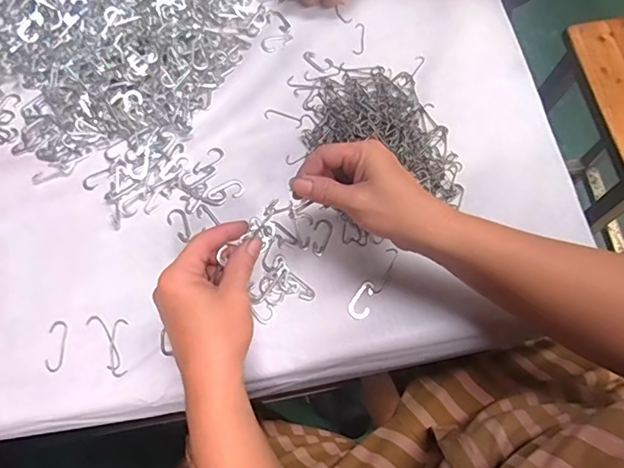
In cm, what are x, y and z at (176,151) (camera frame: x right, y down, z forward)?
(-14.1, -8.6, 50.3)

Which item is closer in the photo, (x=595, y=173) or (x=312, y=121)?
(x=312, y=121)

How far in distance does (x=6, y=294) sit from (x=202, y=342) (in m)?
0.251

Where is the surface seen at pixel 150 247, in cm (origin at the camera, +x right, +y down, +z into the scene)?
(-15.7, 1.3, 47.0)

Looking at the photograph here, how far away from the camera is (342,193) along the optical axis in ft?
1.211

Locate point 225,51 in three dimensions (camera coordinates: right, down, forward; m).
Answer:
(-0.097, -0.204, 0.543)

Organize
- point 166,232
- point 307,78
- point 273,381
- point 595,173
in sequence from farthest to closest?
point 595,173
point 307,78
point 166,232
point 273,381

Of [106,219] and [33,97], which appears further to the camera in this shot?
[33,97]

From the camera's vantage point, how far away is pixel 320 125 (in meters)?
0.507

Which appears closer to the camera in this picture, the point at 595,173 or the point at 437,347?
the point at 437,347

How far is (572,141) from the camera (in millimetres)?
1277

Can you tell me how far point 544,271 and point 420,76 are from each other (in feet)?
0.894

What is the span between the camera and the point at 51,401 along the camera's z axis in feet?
1.373

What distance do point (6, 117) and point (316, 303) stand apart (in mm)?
397

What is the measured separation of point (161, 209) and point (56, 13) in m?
0.282

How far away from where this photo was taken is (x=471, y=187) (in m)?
0.478

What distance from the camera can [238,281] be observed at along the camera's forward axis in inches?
13.94

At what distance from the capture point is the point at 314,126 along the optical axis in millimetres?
509

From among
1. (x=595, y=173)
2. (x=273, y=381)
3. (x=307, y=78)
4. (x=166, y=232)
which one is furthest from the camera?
(x=595, y=173)

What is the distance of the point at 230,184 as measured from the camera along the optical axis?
1.615 ft

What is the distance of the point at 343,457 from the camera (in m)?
0.490

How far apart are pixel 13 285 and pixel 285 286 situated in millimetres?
259

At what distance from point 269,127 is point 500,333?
0.304 metres
